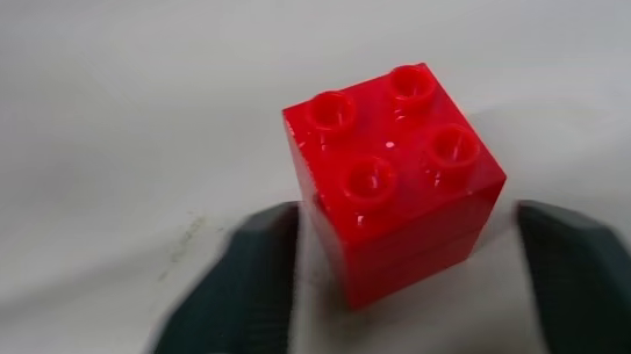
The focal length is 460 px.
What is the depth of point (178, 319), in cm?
6.6
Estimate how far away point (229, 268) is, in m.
0.075
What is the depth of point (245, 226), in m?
0.089
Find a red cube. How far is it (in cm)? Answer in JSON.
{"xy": [394, 179], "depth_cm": 7.8}
